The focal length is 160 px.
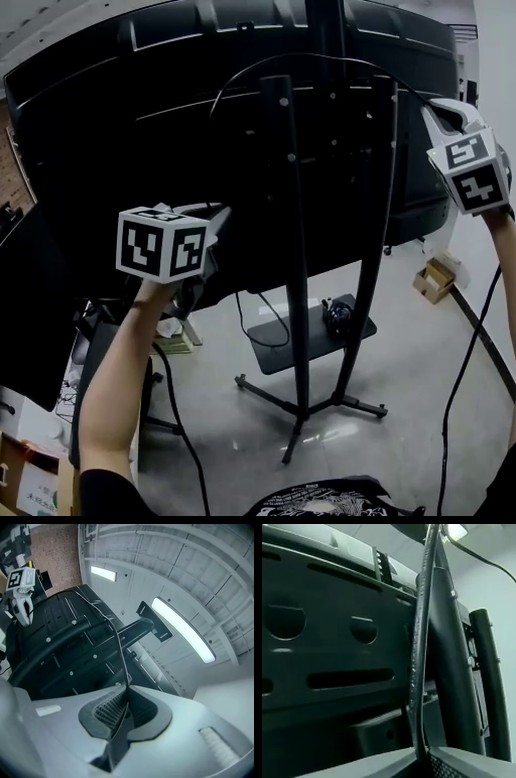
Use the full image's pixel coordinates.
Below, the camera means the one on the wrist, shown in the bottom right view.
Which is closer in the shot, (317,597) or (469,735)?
(317,597)

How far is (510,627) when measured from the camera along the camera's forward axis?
1.16m

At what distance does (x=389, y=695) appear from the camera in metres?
0.16

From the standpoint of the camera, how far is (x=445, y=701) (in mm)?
176

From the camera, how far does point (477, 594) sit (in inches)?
56.05

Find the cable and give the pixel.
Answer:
(421,636)

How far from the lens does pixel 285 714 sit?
0.301 feet

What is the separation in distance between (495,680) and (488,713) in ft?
0.27

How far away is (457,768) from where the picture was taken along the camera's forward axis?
0.07 meters

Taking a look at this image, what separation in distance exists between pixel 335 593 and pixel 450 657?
0.13 meters

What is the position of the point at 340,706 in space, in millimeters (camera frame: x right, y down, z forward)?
(-39, 42, 123)

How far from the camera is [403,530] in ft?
1.50

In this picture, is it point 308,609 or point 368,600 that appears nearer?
point 308,609

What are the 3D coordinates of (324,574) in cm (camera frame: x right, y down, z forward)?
(-5.5, -6.4, 13.3)

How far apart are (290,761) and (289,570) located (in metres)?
0.17

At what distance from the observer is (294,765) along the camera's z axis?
13.3cm

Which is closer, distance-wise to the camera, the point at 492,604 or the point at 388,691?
the point at 388,691

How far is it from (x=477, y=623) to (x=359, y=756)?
35.5 cm
